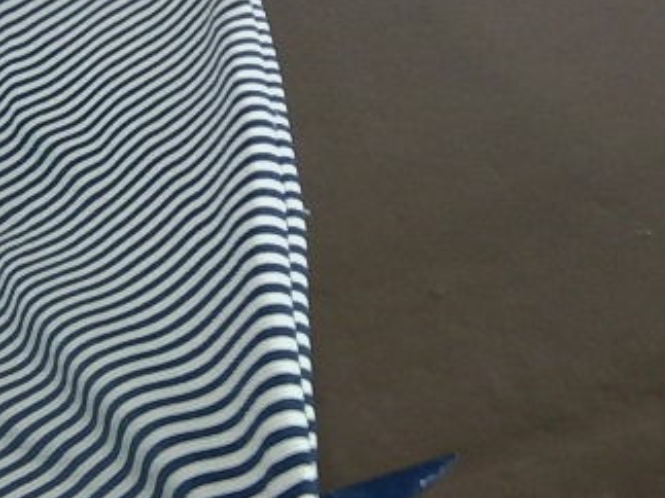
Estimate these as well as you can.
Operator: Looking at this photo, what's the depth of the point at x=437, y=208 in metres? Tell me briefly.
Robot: Estimated at 0.360 meters.
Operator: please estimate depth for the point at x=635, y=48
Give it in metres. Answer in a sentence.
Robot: It's about 0.361 meters away.
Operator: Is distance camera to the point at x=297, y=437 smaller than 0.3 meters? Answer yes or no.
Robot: Yes.
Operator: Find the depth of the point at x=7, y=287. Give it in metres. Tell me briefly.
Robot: Roughly 0.301 meters from the viewpoint.
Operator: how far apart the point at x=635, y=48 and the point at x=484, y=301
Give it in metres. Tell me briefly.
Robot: About 0.110 meters, straight-line.
